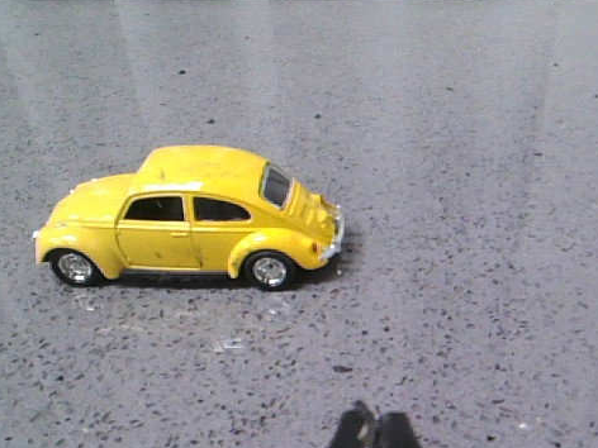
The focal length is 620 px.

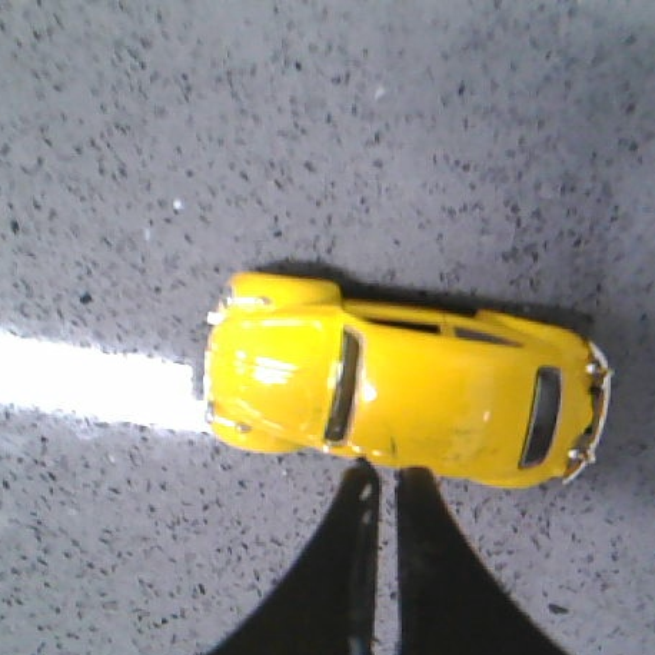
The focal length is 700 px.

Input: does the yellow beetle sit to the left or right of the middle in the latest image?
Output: right
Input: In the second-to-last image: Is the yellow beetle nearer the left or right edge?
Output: left
